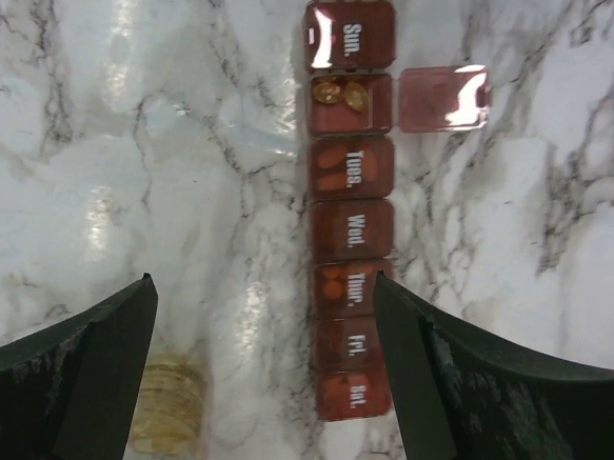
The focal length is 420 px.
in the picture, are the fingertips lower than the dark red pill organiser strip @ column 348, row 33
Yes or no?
yes

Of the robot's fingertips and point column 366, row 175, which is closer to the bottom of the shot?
the robot's fingertips

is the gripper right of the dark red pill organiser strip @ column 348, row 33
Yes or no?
no

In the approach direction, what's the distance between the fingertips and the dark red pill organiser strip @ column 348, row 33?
9.7 cm

